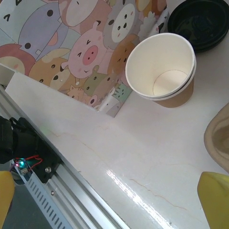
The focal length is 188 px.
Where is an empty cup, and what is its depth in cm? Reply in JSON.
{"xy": [161, 66], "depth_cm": 30.4}
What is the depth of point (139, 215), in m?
0.305
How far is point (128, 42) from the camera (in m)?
0.272
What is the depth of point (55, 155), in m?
0.420
